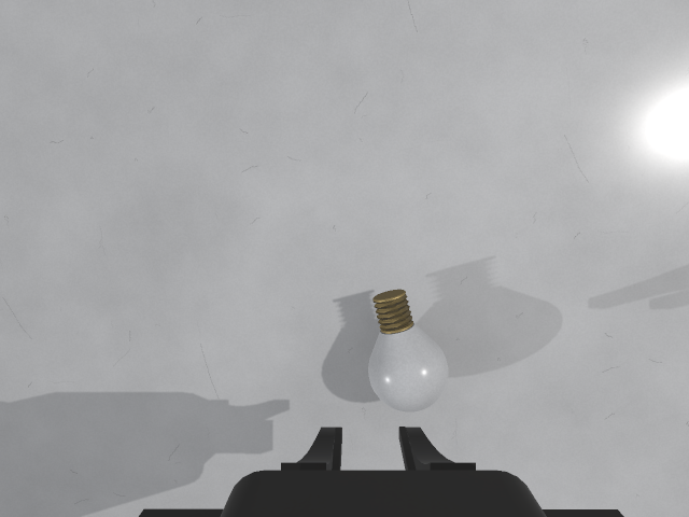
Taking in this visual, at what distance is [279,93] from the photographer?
0.188m

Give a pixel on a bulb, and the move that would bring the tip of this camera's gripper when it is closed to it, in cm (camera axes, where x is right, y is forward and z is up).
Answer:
[405, 358], offset (1.4, 2.2, 2.0)

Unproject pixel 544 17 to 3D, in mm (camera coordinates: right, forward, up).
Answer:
(78, 180, 94)

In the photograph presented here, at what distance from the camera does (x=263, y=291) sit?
7.88 inches

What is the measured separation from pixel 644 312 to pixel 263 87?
186 mm

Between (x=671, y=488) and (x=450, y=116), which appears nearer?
(x=450, y=116)

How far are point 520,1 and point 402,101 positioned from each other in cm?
5.9

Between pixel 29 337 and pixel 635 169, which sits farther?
pixel 29 337

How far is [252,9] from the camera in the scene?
0.600 feet

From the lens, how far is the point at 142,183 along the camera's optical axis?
195 mm

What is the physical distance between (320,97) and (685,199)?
0.509 ft

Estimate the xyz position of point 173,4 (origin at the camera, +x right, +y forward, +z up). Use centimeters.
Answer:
(-6.8, 18.4, 10.2)

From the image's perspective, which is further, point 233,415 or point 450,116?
point 233,415

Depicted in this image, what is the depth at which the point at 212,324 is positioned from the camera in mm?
203

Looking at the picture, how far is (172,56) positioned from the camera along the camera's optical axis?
0.187 m

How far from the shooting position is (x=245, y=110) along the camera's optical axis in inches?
7.44

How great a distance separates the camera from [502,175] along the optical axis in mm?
189

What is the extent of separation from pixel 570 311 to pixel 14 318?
9.65 inches
